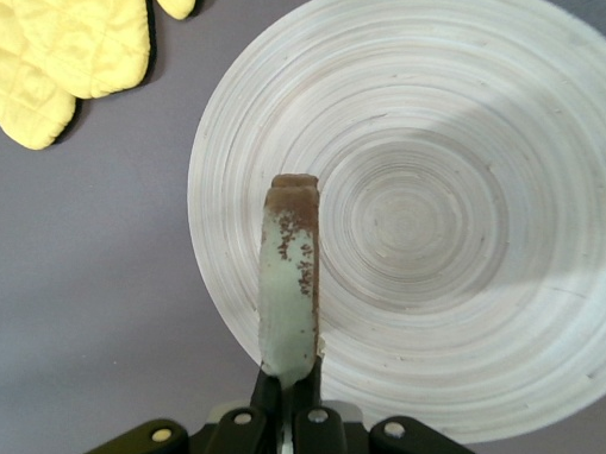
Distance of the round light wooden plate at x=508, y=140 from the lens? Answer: 0.264 m
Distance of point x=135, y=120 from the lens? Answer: 0.378 m
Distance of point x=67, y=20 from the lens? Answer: 0.347 m
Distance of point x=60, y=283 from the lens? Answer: 0.466 m
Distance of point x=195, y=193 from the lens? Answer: 0.331 m
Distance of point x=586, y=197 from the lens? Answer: 0.253 m
